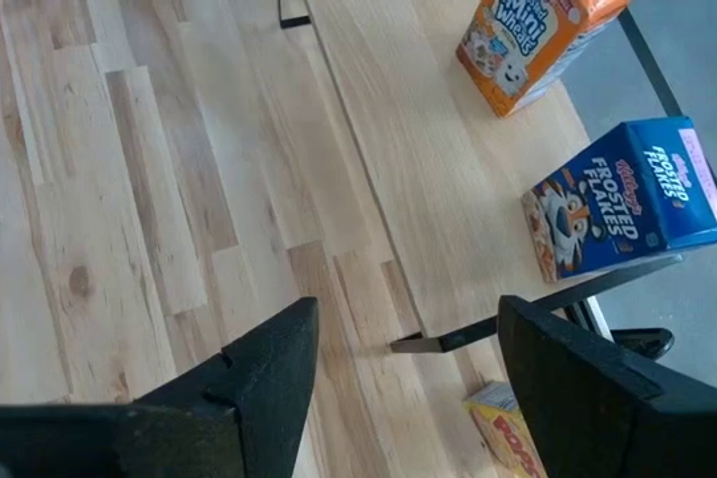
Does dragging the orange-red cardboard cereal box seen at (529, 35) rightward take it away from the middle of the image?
Yes
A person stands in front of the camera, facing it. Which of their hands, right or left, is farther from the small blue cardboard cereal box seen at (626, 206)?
Right
